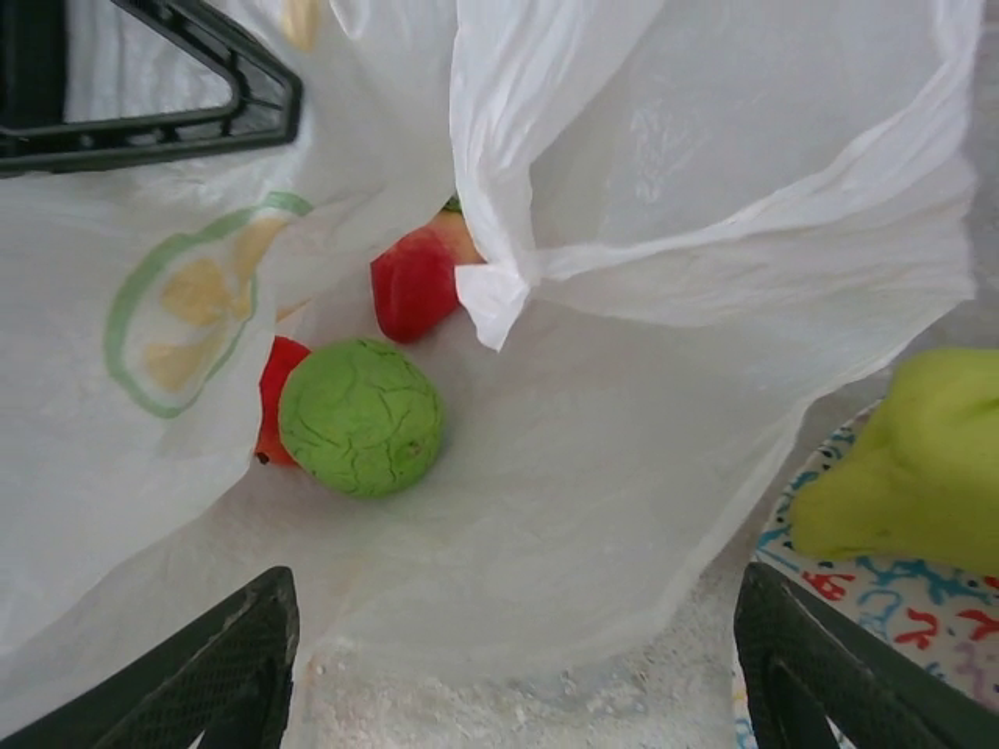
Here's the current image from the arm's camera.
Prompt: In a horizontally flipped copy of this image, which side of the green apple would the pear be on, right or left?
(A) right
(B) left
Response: (B) left

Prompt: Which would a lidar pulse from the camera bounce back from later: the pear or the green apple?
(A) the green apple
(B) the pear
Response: (A) the green apple

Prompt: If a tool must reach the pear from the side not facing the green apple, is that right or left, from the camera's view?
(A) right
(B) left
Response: (A) right

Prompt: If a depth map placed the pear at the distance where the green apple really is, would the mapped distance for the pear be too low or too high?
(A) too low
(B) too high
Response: (B) too high

